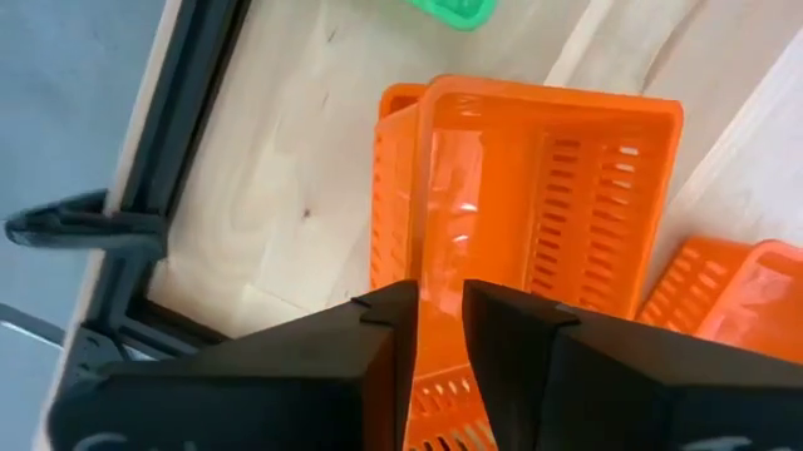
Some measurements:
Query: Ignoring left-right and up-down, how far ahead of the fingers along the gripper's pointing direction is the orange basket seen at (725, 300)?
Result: ~72 mm
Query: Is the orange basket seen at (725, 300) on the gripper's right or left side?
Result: right
